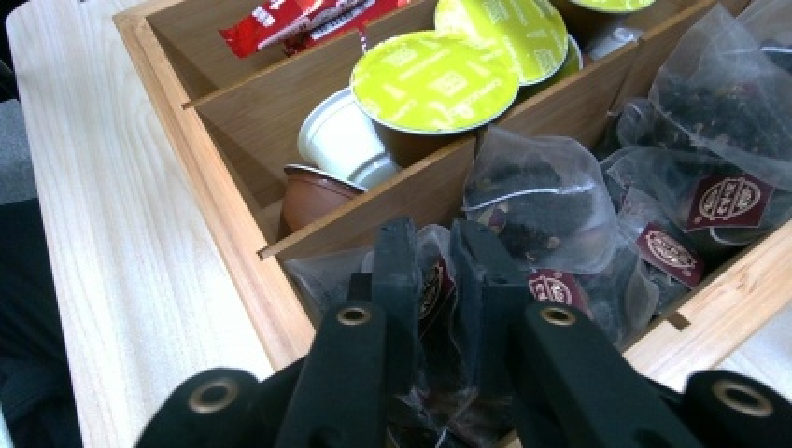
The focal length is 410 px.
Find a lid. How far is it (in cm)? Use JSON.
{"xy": [432, 84], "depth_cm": 12.3}
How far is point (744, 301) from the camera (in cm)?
8.9
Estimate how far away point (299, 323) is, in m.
0.10
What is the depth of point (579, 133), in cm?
15.9
